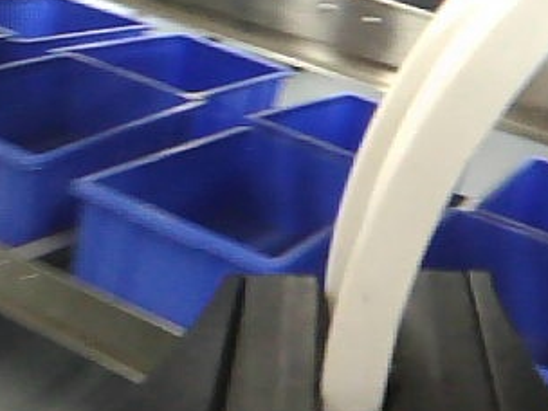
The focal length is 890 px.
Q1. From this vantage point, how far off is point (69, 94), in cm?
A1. ~200.9 centimetres.

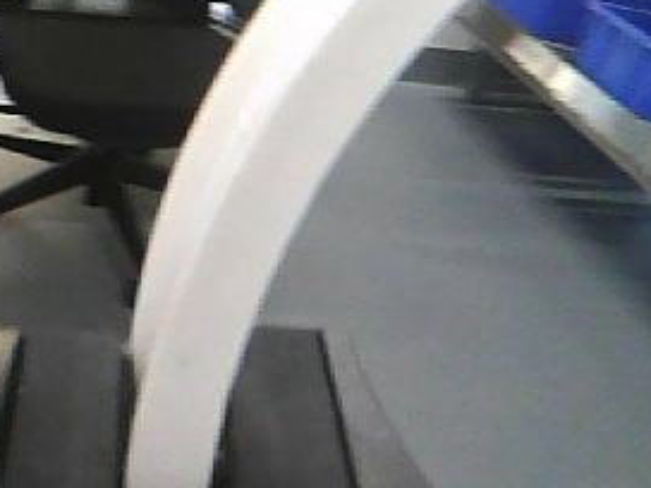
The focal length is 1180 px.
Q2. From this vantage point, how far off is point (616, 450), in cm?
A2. ~214.0 centimetres.

